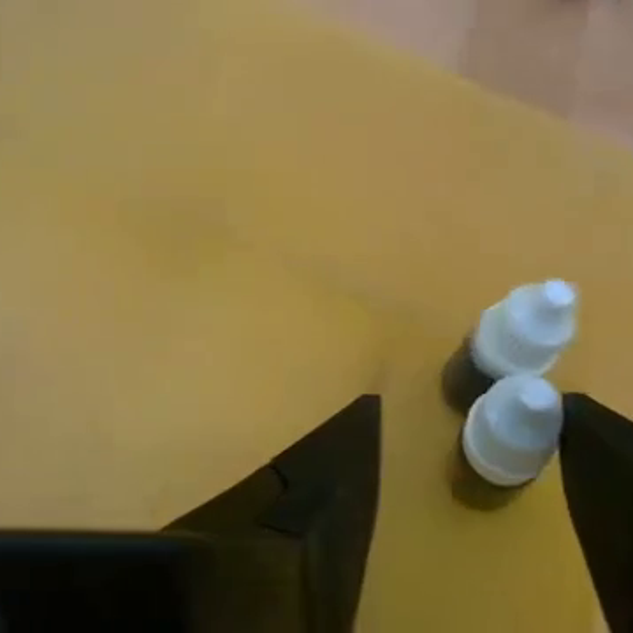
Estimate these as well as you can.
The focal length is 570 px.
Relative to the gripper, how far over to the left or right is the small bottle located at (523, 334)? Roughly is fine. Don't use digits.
Fifteen millimetres to the right
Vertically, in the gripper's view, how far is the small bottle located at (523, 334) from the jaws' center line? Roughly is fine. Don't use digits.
Twelve millimetres up
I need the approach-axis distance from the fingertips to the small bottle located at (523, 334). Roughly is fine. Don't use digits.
Fifteen millimetres
